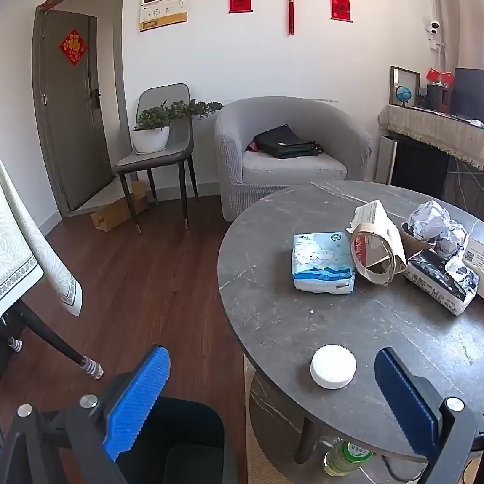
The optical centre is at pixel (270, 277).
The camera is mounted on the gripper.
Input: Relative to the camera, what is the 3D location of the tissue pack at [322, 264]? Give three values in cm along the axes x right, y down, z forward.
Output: 4.8, -0.9, 23.0
